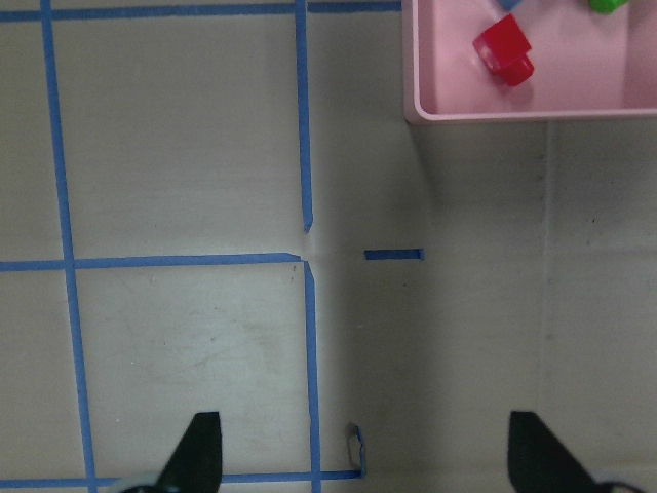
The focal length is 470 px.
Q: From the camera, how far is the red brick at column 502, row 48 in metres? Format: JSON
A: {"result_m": 0.423}
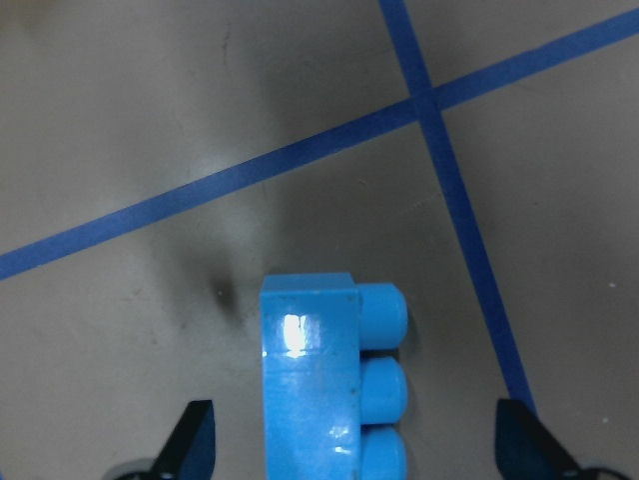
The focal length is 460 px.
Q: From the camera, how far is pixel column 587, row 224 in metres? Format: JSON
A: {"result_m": 0.203}
